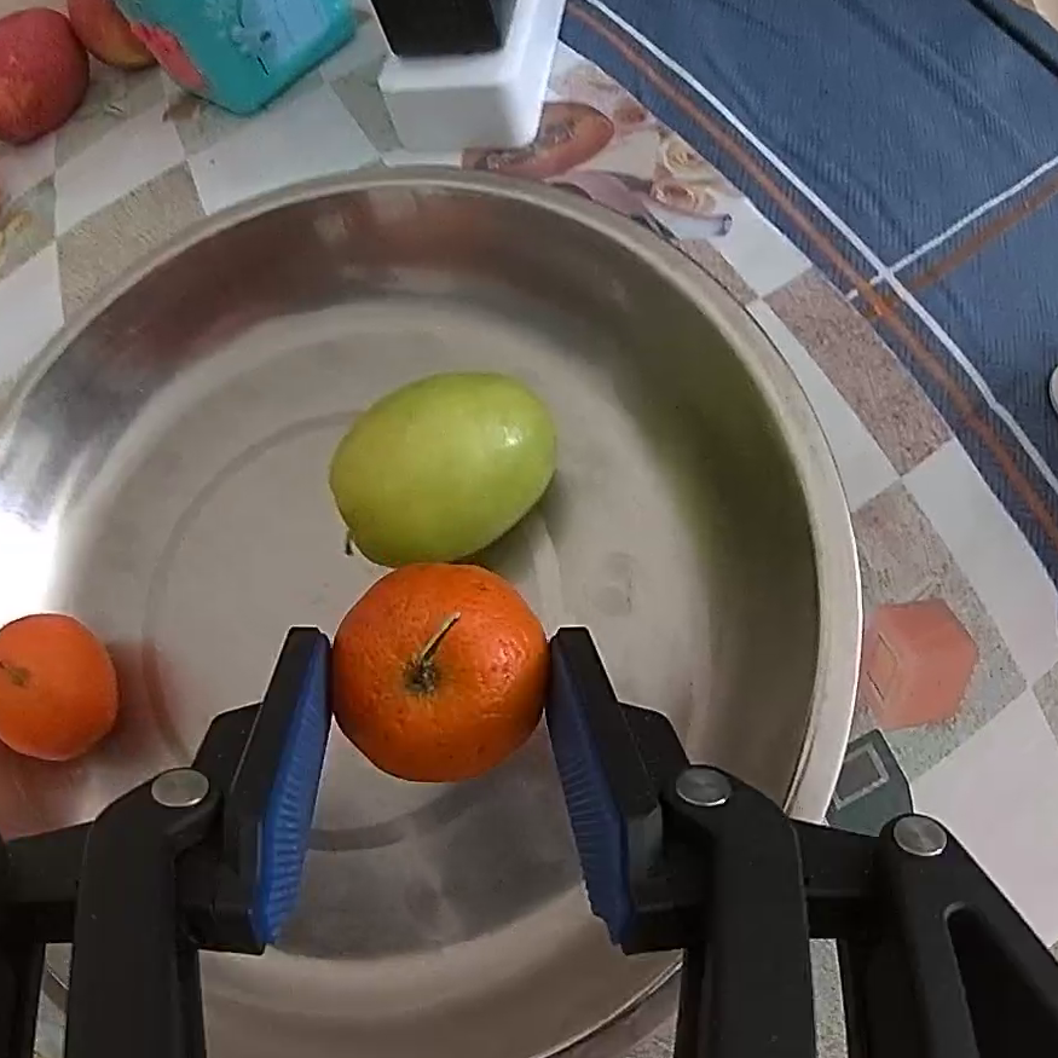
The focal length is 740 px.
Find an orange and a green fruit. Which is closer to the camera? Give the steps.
Orange: at (437, 655), depth: about 10.8 cm
Green fruit: at (450, 460), depth: about 15.1 cm
Comparison: 10.8 < 15.1
Answer: orange
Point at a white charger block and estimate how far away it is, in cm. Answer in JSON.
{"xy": [457, 99], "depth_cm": 21.8}
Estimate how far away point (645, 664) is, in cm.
15.5
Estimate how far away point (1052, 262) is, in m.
0.16
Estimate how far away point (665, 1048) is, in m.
0.12
